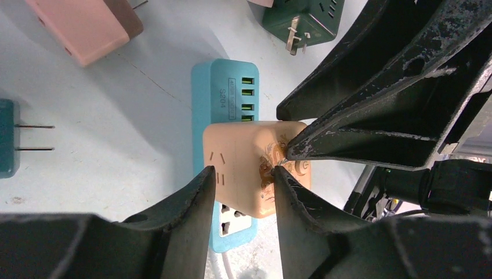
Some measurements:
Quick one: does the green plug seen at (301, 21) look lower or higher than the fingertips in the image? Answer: higher
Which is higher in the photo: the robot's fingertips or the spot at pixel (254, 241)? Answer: the robot's fingertips
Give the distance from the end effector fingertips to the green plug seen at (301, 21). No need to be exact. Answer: about 15 cm
